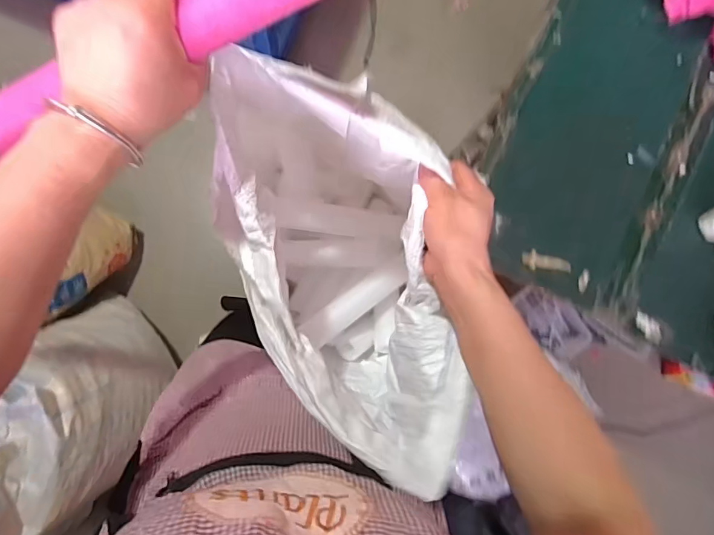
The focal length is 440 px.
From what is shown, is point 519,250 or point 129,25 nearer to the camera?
point 129,25

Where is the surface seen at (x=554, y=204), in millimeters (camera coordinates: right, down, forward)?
(277, -89, 619)

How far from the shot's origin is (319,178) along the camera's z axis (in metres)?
0.660

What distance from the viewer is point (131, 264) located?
3.808 feet

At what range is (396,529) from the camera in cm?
26.7

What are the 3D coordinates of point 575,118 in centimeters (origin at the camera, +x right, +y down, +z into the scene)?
(30.8, -21.1, 62.3)

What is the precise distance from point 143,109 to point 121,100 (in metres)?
0.013

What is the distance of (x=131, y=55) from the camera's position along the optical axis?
0.888 ft

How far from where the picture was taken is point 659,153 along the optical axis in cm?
64.5

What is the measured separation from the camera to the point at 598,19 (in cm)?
63.6

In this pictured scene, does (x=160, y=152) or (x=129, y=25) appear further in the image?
(x=160, y=152)

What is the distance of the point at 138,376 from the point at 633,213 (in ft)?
3.212

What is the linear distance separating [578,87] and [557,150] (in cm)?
9.6

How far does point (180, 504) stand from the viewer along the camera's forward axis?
259 mm

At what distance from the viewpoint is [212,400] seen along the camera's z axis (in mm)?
518

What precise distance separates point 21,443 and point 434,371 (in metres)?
0.745

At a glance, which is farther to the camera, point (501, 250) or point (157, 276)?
point (157, 276)

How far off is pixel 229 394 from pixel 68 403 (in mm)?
436

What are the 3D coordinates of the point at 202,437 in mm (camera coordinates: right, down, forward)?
(-158, 173, 450)

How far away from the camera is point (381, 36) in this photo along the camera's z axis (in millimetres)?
1293

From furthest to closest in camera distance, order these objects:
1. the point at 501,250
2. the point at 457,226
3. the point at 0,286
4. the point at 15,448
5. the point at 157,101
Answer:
the point at 15,448, the point at 501,250, the point at 457,226, the point at 157,101, the point at 0,286

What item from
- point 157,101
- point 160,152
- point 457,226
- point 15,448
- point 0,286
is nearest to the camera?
point 0,286

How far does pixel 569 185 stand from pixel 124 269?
105.8 centimetres
